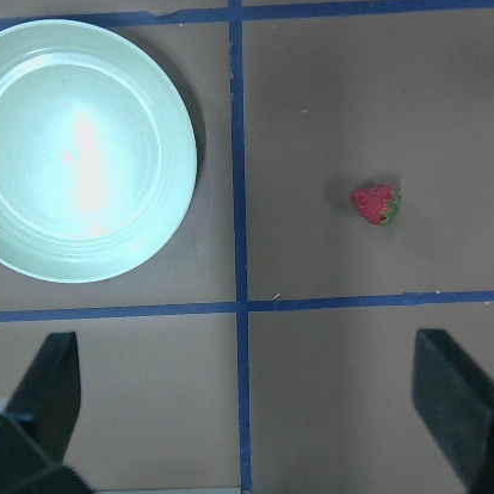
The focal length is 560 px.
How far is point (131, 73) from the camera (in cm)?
41.1
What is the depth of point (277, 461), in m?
0.53
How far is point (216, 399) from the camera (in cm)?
50.5
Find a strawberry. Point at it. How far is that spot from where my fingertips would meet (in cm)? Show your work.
Where the fingertips would meet: at (245, 341), depth ≈ 15.9 cm
Strawberry: at (377, 202), depth ≈ 42.7 cm
Ahead = object depth - fingertip depth = 42.7 - 15.9 = 26.8 cm
Right of the fingertips ≈ 12.0 cm
Down from the fingertips ≈ -4.1 cm
Straight-line distance = √(ahead² + right² + down²) = √(26.8² + 12.0² + (-4.1)²) = 29.6 cm
